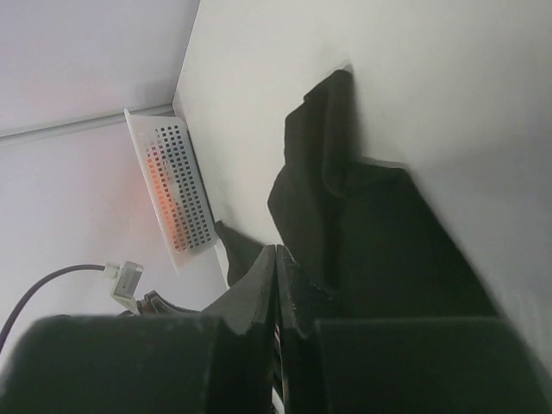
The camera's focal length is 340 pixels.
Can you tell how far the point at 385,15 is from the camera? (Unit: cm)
approximately 12.8 cm
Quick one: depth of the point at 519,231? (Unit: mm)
approximately 104 mm
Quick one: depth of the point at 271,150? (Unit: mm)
approximately 283 mm
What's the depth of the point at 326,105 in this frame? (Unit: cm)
approximately 16.8 cm
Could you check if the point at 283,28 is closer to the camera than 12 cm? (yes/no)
no
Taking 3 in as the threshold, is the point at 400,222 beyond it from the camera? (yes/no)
yes
